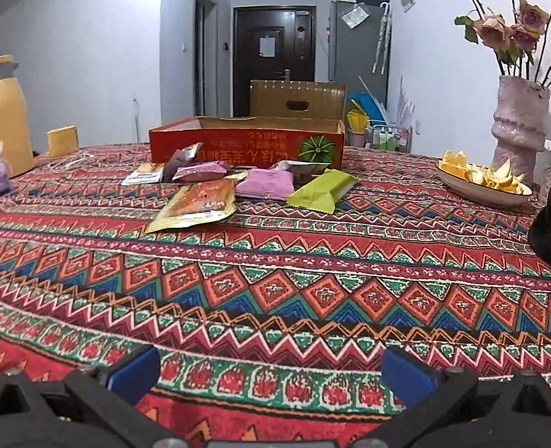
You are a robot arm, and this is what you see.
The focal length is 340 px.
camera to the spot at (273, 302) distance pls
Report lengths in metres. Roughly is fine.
about 0.22 metres
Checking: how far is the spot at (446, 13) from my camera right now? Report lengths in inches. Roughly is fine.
about 49 inches
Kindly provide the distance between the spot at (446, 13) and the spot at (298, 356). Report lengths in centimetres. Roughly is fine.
about 175 centimetres
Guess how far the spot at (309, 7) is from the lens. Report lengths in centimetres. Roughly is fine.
about 412 centimetres
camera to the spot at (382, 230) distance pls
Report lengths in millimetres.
about 343 millimetres
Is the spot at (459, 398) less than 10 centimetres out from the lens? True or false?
true
